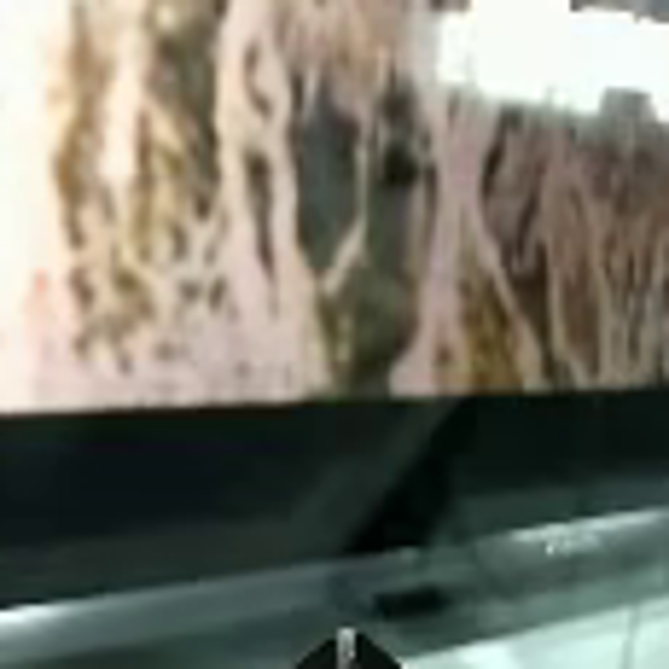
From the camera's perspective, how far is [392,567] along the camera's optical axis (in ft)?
1.160

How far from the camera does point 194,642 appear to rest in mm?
308

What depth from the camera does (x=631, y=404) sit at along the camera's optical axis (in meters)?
0.426

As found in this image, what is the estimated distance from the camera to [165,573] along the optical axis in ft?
0.987

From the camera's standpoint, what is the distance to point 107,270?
0.280 metres

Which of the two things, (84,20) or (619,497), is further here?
(619,497)

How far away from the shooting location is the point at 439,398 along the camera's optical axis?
1.181 feet

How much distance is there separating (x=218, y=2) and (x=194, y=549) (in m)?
0.116

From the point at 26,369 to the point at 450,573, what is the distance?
14.4 cm

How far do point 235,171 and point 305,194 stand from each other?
0.021 meters

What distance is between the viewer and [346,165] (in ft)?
1.062

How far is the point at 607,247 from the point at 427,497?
0.097 meters

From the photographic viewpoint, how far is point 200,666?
1.015ft

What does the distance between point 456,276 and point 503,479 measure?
62 mm

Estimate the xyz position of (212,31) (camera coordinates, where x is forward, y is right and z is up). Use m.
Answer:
(0.292, -0.025, 0.061)

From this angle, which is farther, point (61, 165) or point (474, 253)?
point (474, 253)

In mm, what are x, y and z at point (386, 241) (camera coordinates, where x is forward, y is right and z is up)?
(337, 12, 22)

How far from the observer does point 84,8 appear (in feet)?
0.887

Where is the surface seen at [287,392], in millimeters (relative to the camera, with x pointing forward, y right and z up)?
(320, -11, -13)

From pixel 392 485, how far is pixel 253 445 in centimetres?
5.0

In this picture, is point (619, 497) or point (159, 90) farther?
point (619, 497)
